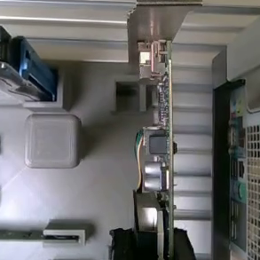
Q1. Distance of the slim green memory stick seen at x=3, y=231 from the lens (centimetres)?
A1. Maybe 31.2 centimetres.

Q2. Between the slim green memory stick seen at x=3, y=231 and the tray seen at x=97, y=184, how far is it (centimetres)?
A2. Roughly 9.3 centimetres in a straight line.

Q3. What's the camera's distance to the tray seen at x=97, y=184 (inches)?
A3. 12.7 inches from the camera.

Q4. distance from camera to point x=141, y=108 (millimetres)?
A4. It's roughly 310 millimetres from the lens.

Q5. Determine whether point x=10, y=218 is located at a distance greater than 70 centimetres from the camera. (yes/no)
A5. No

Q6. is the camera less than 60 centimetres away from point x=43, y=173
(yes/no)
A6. Yes

